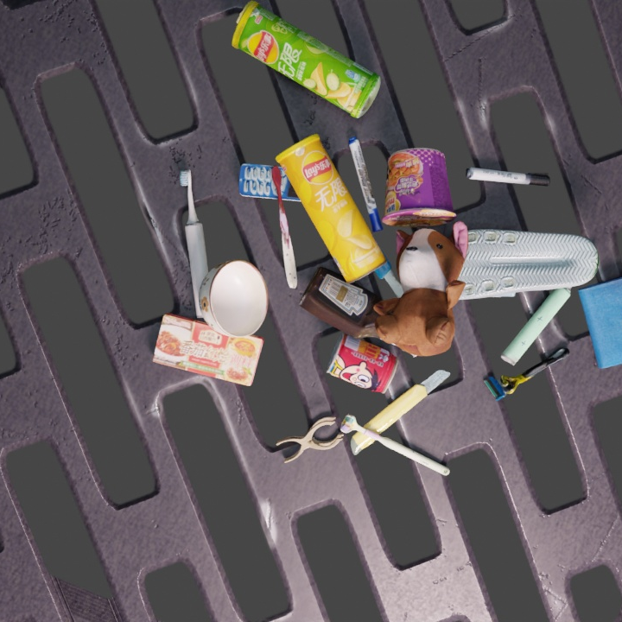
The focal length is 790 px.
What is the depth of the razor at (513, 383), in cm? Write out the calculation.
Edge pixels: (490, 392), (566, 347)
True size across the view ≈ 13.8 cm
Size in pixels = sqrt((566 - 490)^2 + (392 - 347)^2) = 88 px
Depth = focal length * true size / size in pixels = 790 * 13.8 / 88 = 123.9 cm
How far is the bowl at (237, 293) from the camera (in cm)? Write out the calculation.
Edge pixels: (234, 260), (234, 336)
True size across the view ≈ 11.3 cm
Size in pixels = 336 - 260 = 76 px
Depth = focal length * true size / size in pixels = 790 * 11.3 / 76 = 117.5 cm
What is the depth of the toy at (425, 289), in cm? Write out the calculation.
Edge pixels: (458, 221), (427, 356)
True size across the view ≈ 19.8 cm
Size in pixels = sqrt((458 - 427)^2 + (356 - 221)^2) = 139 px
Depth = focal length * true size / size in pixels = 790 * 19.8 / 139 = 112.5 cm
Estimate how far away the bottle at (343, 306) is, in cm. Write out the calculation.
Edge pixels: (306, 285), (372, 322)
True size across the view ≈ 11.3 cm
Size in pixels = sqrt((372 - 306)^2 + (322 - 285)^2) = 76 px
Depth = focal length * true size / size in pixels = 790 * 11.3 / 76 = 117.5 cm
